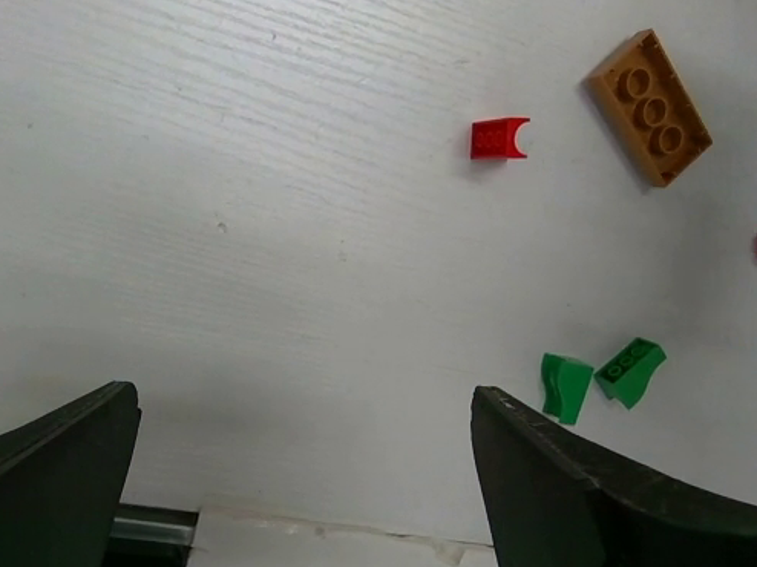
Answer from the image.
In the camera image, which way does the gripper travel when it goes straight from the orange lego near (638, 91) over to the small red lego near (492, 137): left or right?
left
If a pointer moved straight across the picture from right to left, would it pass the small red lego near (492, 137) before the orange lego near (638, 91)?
no
